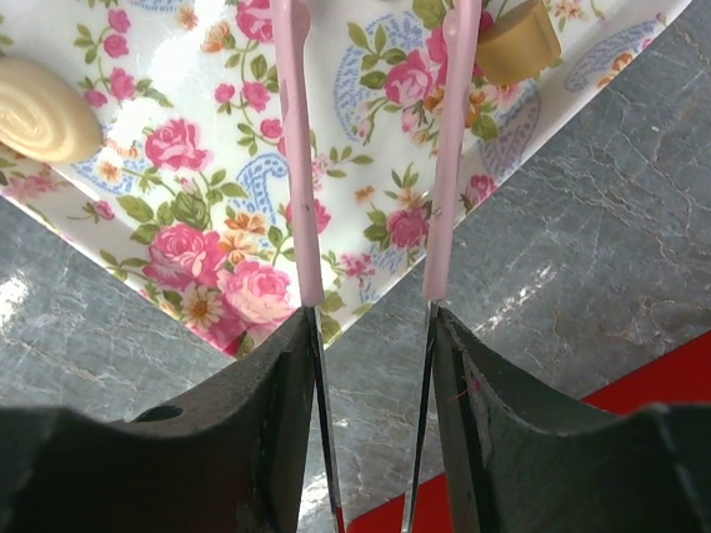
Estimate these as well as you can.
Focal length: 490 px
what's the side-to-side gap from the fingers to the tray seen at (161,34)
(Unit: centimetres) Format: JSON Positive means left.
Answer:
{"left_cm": 6.6}
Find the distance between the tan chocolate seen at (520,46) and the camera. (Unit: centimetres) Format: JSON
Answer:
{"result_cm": 14.1}
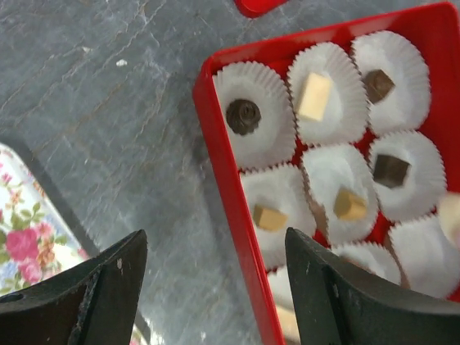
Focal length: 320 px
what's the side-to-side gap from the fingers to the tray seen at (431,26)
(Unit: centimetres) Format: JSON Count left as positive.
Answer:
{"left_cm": -17.4}
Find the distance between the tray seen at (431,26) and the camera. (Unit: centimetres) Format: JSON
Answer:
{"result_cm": 25.6}
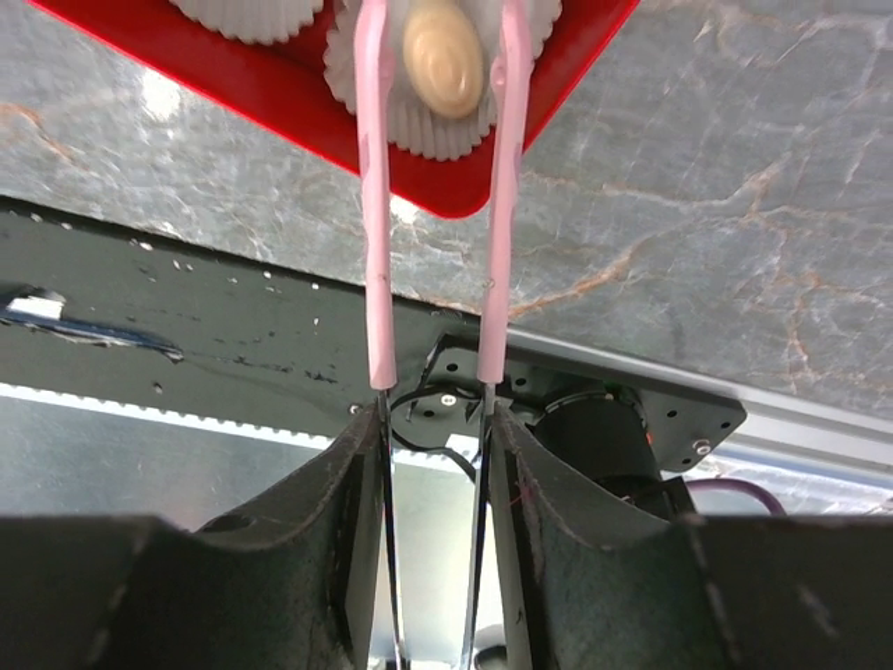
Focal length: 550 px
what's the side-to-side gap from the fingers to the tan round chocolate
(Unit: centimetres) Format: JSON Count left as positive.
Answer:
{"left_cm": -0.2}
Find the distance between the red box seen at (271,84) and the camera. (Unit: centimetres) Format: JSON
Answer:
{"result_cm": 16.5}
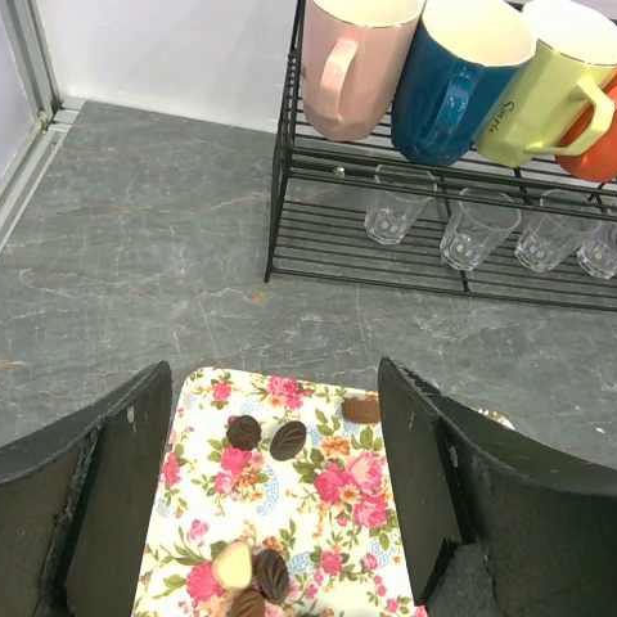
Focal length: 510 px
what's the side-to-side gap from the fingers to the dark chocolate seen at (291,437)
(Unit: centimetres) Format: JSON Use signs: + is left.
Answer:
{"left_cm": -1.1}
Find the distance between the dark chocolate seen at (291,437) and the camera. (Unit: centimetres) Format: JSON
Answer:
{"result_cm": 41.5}
